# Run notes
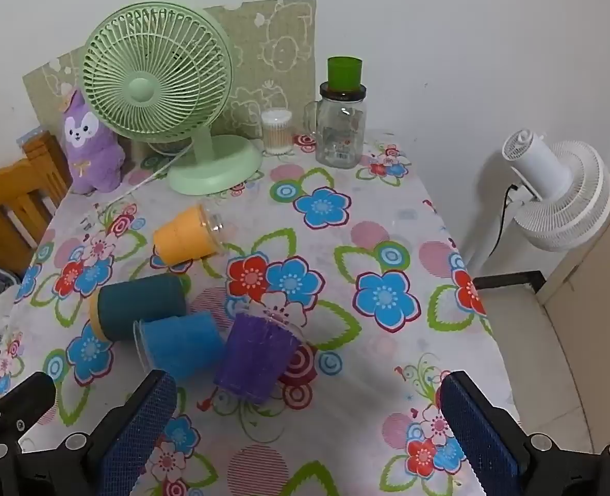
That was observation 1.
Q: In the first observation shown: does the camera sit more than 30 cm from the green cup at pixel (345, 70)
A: Yes
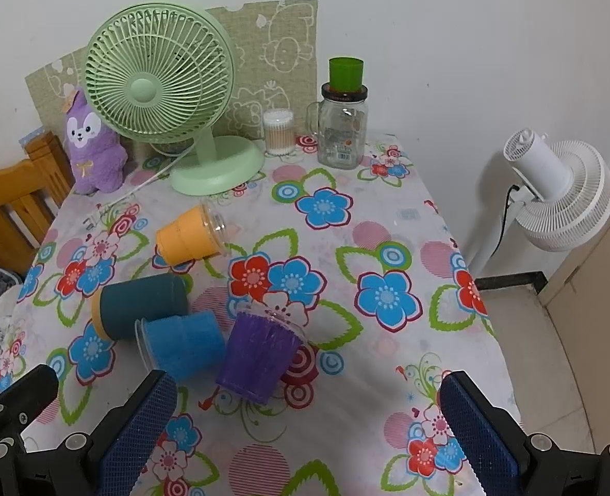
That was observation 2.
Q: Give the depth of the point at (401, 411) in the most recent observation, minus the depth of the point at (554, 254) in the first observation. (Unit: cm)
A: -78.5 cm
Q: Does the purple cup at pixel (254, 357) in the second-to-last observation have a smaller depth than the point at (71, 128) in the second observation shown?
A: Yes
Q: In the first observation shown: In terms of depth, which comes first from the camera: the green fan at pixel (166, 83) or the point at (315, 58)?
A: The green fan at pixel (166, 83)
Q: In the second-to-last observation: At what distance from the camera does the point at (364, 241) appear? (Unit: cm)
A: ~42.5 cm
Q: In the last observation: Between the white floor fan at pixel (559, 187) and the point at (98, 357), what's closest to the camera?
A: The point at (98, 357)
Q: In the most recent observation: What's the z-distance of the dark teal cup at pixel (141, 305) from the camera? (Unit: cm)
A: ~30.8 cm
